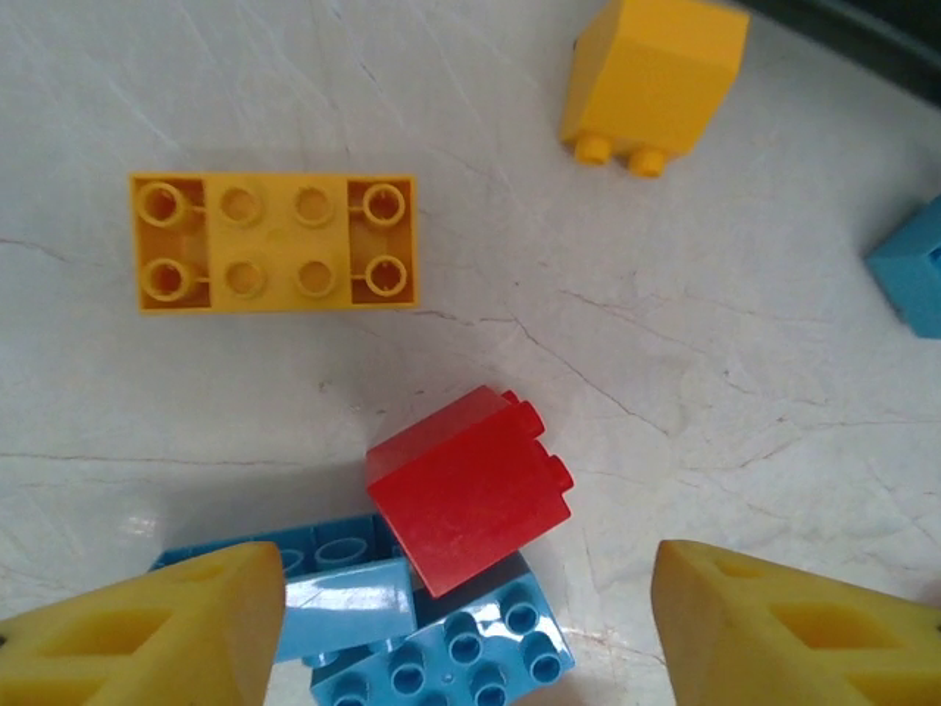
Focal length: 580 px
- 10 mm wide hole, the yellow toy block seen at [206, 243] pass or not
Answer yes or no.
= no
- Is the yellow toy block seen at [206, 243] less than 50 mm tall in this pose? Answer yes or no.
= yes
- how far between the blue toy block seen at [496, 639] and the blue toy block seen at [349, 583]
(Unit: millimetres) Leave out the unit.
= 46
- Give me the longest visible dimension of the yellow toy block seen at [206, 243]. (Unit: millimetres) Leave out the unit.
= 62
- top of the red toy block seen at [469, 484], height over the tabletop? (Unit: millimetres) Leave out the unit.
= 32
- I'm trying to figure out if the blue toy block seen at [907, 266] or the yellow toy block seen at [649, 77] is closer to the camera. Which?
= yellow toy block
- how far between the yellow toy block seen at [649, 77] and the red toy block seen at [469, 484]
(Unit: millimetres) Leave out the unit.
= 104
